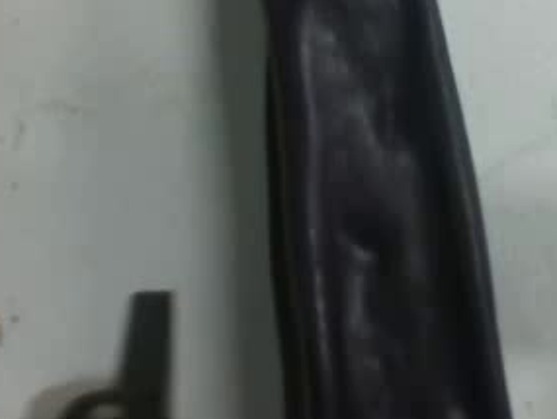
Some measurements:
1. I'd like the distance from the camera to the eggplant @ 350,40.
A. 19.2 cm
B. 11.4 cm
A
2. I'd like the distance from the camera to point 81,91.
A. 23.0 cm
B. 11.5 cm
A
3. I'd like the distance from the camera to point 139,232.
A. 22.9 cm
B. 7.3 cm
C. 12.9 cm
A
4. I'd like the distance from the camera to point 28,38.
A. 8.3 cm
B. 23.1 cm
C. 38.7 cm
D. 13.8 cm
B
5. I'd like the distance from the camera to point 477,396.
A. 10.2 cm
B. 18.5 cm
B
